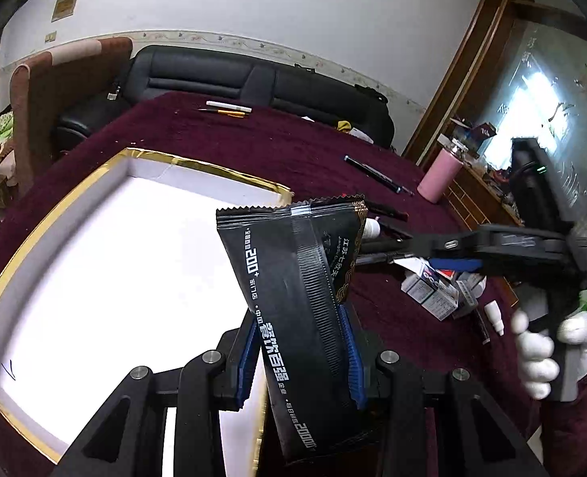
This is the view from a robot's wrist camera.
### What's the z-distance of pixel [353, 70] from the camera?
About 1390 millimeters.

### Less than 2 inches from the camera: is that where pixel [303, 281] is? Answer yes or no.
no

